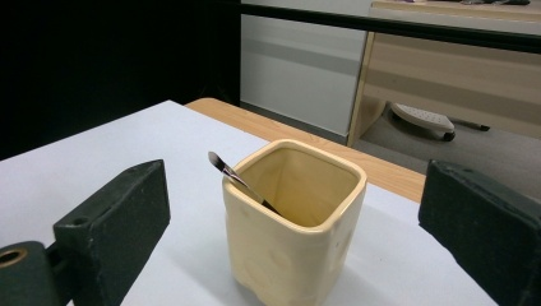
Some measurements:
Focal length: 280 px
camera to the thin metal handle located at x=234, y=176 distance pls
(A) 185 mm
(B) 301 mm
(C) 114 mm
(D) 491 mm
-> (A)
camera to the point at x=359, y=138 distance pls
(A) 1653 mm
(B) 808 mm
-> (A)
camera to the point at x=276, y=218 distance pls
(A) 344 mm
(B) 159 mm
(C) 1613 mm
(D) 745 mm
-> (B)
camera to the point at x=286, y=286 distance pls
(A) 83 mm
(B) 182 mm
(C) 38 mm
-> (B)
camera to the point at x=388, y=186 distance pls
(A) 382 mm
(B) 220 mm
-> (A)
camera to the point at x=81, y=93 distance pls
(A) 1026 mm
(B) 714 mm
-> (A)
